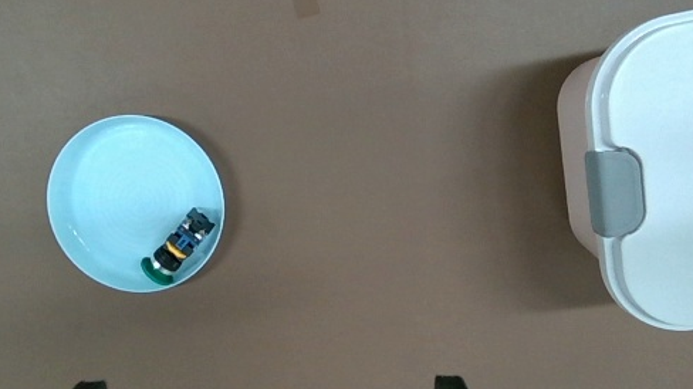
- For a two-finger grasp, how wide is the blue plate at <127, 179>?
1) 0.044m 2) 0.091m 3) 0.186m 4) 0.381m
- 3)
